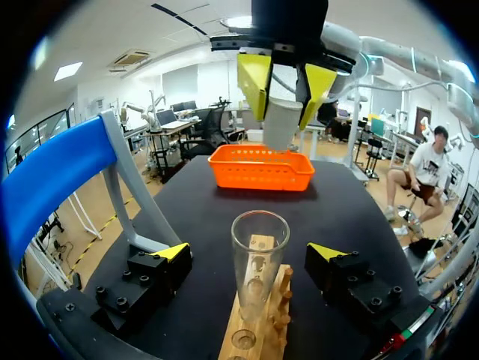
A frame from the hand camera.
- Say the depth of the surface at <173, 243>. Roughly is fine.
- 0.23 meters
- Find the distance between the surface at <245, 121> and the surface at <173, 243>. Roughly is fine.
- 3.71 meters
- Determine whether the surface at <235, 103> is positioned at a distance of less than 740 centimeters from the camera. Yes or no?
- yes
